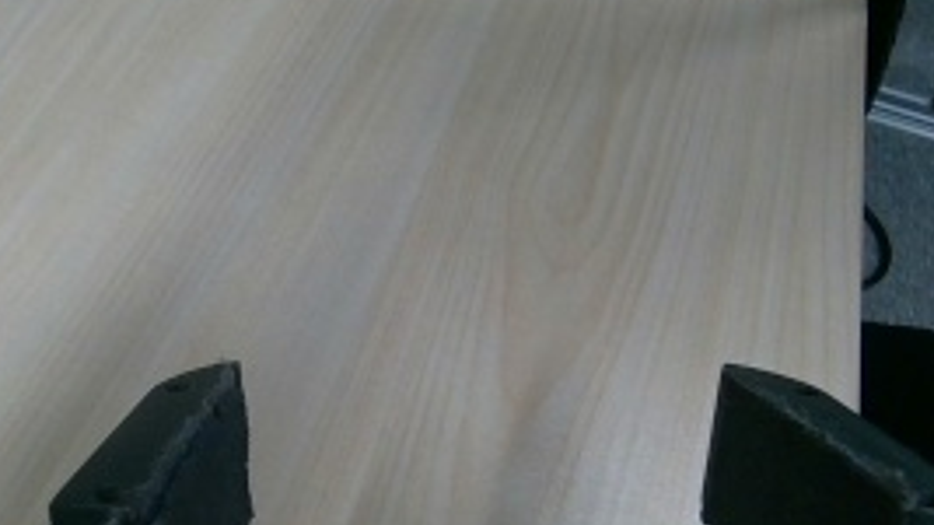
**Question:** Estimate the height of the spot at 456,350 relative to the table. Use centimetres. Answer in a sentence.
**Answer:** It's 0.0 centimetres up.

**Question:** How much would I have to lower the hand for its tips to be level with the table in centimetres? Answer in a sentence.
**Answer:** The tips are 3.6 centimetres up.

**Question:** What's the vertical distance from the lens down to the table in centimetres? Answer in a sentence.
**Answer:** The camera is at 13.8 centimetres.

